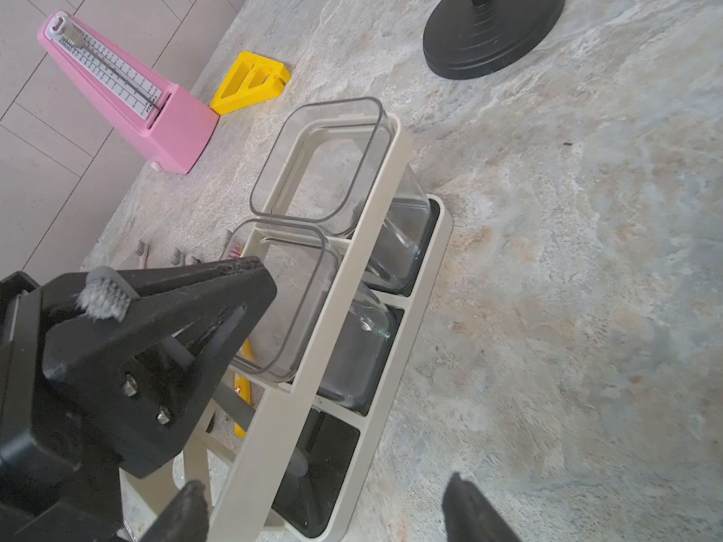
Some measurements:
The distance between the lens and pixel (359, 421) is 10.0 in.
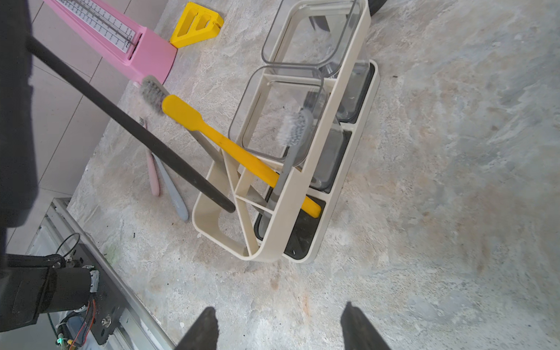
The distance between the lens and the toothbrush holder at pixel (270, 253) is 7.2 in.
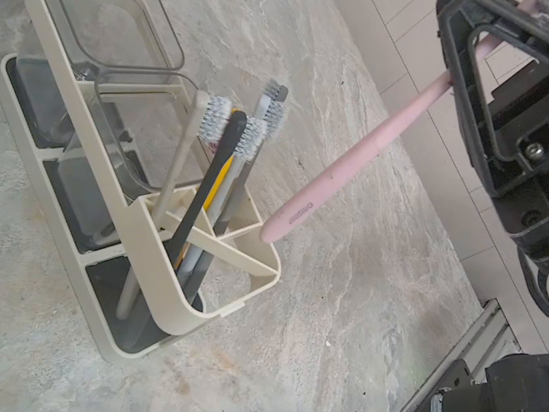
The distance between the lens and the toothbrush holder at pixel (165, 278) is 9.6 in.
